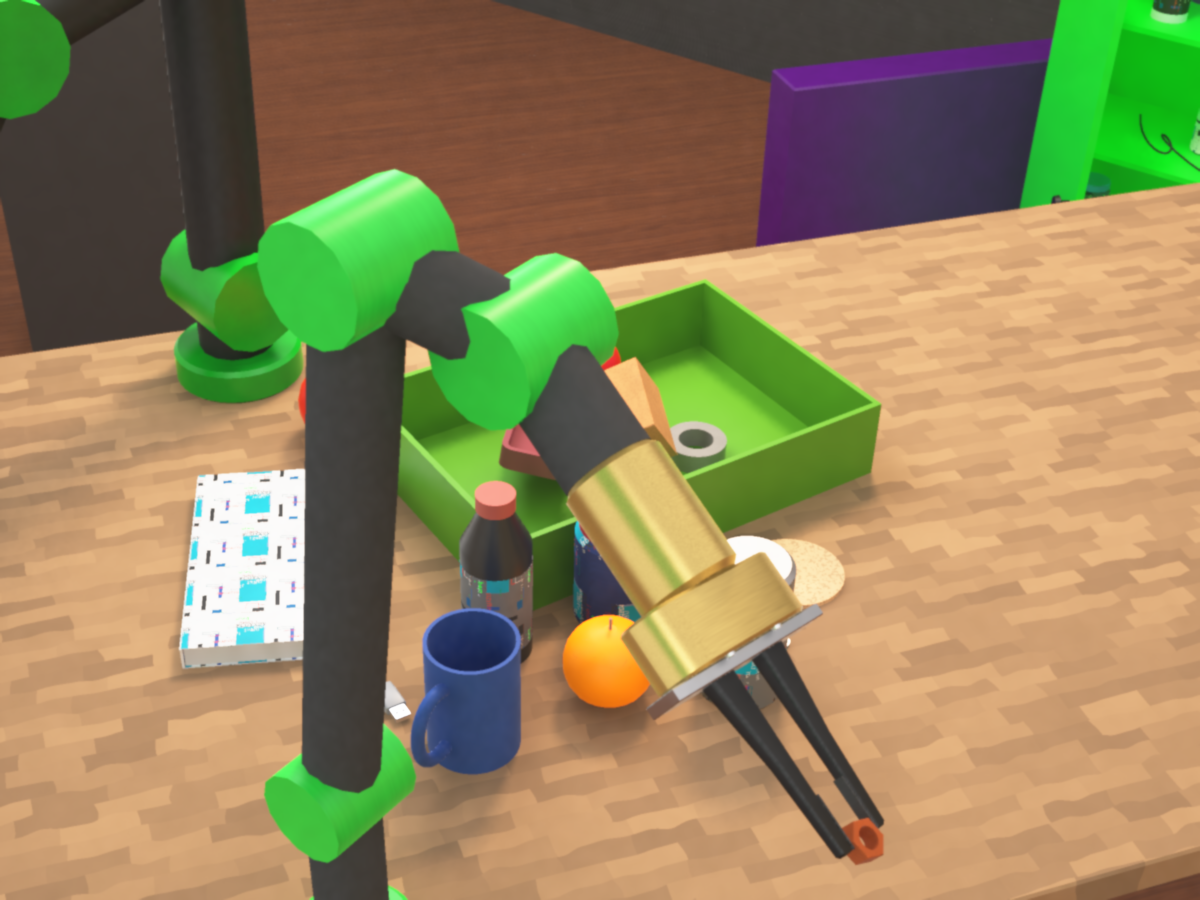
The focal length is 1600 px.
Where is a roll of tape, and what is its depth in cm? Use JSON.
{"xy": [699, 438], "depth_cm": 147.2}
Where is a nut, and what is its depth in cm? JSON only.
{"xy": [869, 838], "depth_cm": 67.0}
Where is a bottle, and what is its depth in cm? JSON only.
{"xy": [498, 560], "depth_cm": 117.1}
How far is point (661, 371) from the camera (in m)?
1.580
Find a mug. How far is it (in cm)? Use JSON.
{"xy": [473, 700], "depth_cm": 110.2}
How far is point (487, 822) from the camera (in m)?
1.108
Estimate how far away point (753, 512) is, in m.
1.387
